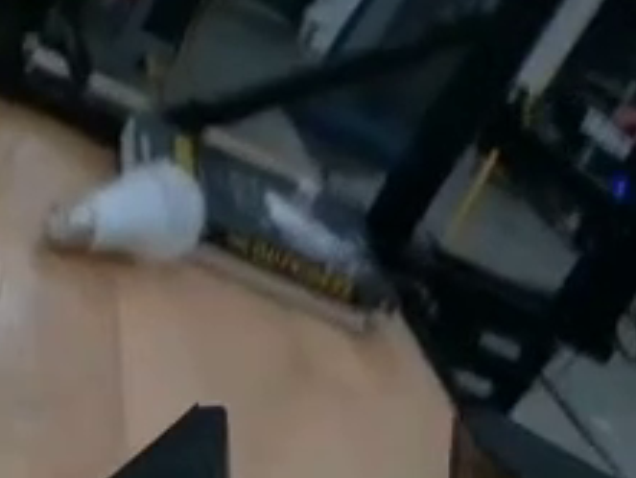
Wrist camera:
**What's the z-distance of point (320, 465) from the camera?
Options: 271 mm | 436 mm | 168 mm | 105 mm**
436 mm

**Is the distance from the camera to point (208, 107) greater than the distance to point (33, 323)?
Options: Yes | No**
Yes

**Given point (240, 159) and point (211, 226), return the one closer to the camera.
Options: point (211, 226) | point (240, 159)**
point (211, 226)

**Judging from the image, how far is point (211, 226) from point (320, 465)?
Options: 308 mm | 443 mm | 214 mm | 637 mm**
214 mm

